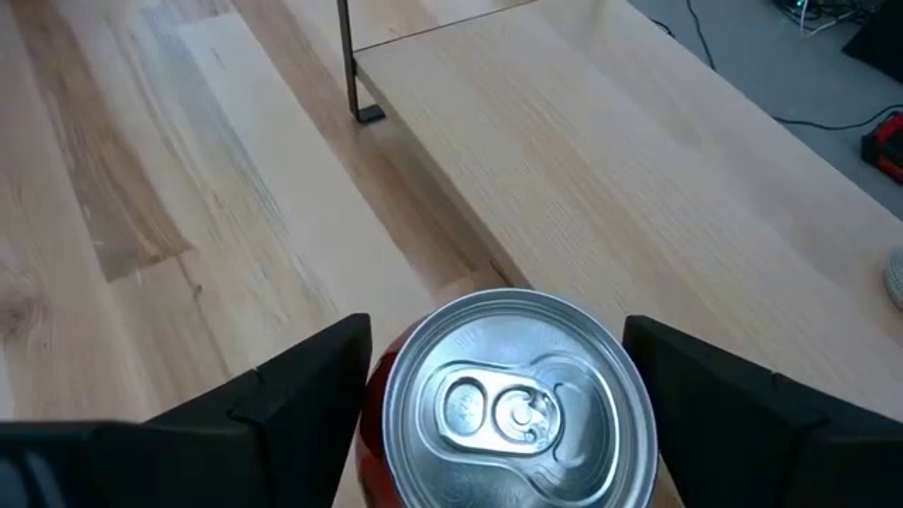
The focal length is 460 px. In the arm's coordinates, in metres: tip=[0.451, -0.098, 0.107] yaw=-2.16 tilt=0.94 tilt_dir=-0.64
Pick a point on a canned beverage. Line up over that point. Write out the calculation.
Canned beverage: pixel (510, 422)
Going straight down, the gripper lands at: (500, 333)
Error right in the image: about -0.002 m
Error up in the image: about -0.024 m
Image right, in the arm's axes = (cos(yaw), sin(yaw)) = (cos(-2.16), sin(-2.16)) = (-0.556, -0.831)
Image up, in the arm's axes = (-sin(yaw), cos(yaw)) = (0.831, -0.556)
Move = error right * image right + error up * image up = -0.002 * (-0.556, -0.831) + (-0.024) * (0.831, -0.556) = (-0.019, 0.015) m
Target = tip + move = (0.451, -0.098) + (-0.019, 0.015) = (0.432, -0.083) m
Length of the move = sqrt((-0.019)^2 + 0.015^2) = 0.024 m
Lined up before the move (within 0.02 m)? 0.024 >= 0.02, so no
